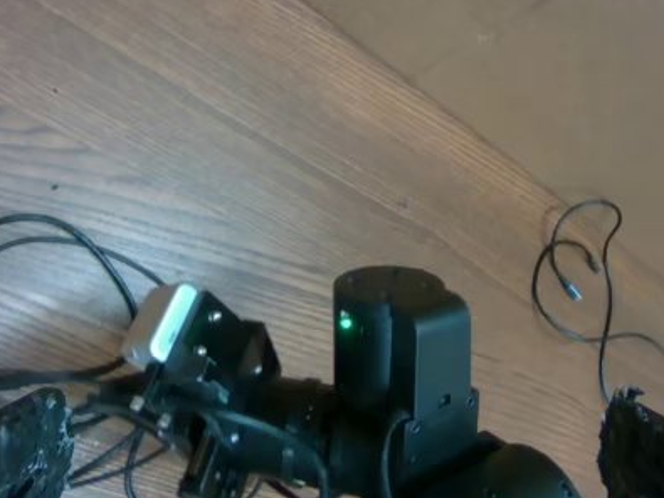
**Question:** Estimate the camera's range to pixel [441, 291]. In centimeters, please.
**Answer:** 27 cm

**Question:** distance from camera to the cardboard wall @ [612, 27]? In centimeters, please.
**Answer:** 49 cm

**Question:** Depth to pixel [553, 482], please. In centimeters, please.
**Answer:** 25 cm

